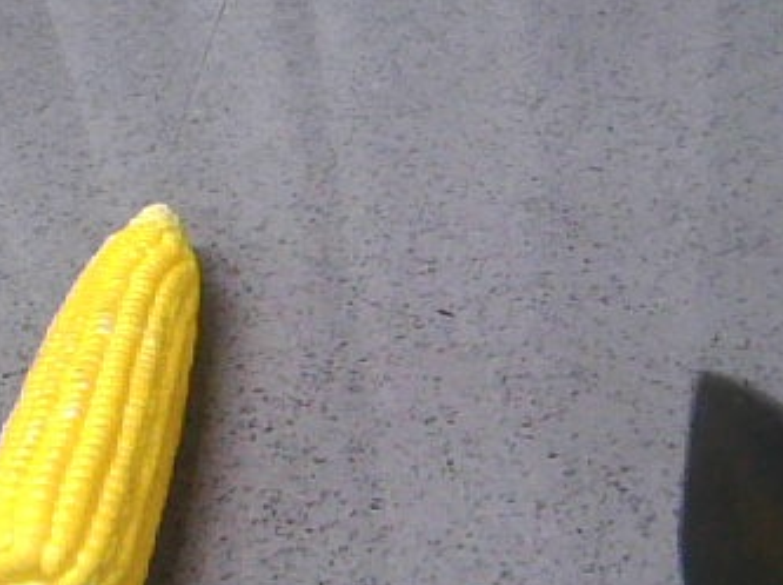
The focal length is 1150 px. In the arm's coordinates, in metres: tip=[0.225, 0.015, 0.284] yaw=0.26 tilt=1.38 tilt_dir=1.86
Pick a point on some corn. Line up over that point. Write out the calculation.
Corn: at (62, 525)
Where the gripper would land: below the picture
Offset right in the picture ≈ -0.085 m
Offset up in the picture ≈ 0.118 m
Picture right, in the arm's axes = (cos(yaw), sin(yaw)) = (cos(0.26), sin(0.26)) = (0.966, 0.257)
Picture up, in the arm's axes = (-sin(yaw), cos(yaw)) = (-0.257, 0.966)
Move = offset right × picture right + offset up × picture up = -0.085 × (0.966, 0.257) + 0.118 × (-0.257, 0.966) = (-0.112, 0.092) m
New position = tip + move = (0.225, 0.015) + (-0.112, 0.092) = (0.113, 0.107) m
Length of the move = √((-0.112)² + 0.092²) = 0.145 m
Lined up to begin with (within 0.02 m)? 0.145 ≥ 0.02, so no
